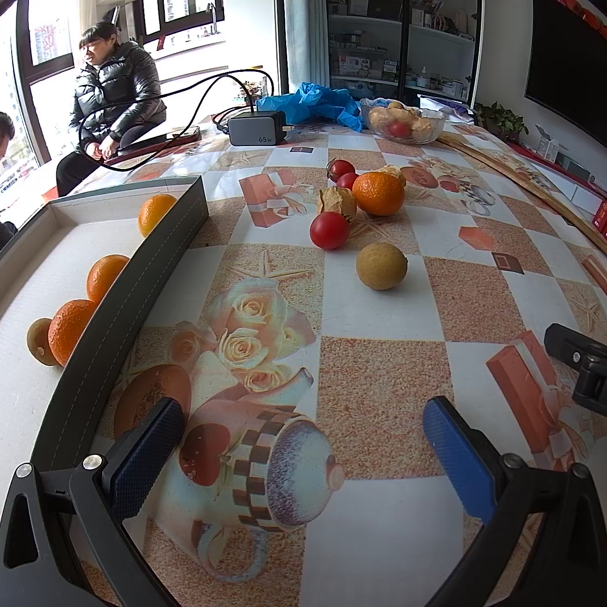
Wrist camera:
**Question:** where is the red tomato seen at (328, 230) relative to the blue plastic bag seen at (313, 100) in camera left/right, up/down, forward/back terms?
(A) right: 0 centimeters / down: 26 centimeters / back: 16 centimeters
(B) right: 0 centimeters / up: 26 centimeters / back: 16 centimeters
**Answer:** A

**Question:** From what you can see, is the red tomato seen at (328, 230) too wide to fit between fingers opened to 6 centimeters?
(A) Yes
(B) No
**Answer:** B

